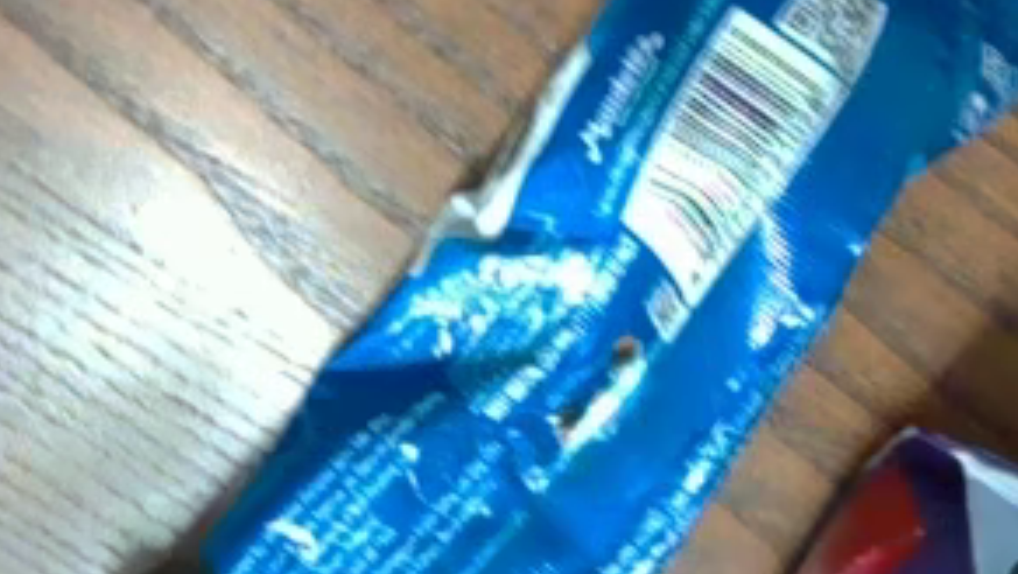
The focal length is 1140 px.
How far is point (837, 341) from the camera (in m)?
0.180
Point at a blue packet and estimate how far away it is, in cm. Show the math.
Location: (456, 526)
Edge pixels: (433, 232), (725, 460)
Apparent size = √((725 − 433)² + (460 − 232)²) = 370 px
Actual size ≈ 5.5 cm
Depth = focal length × actual size / apparent size = 1140 × 5.5 / 370 = 16.9 cm
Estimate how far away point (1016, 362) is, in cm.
18.0
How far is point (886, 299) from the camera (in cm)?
17.8
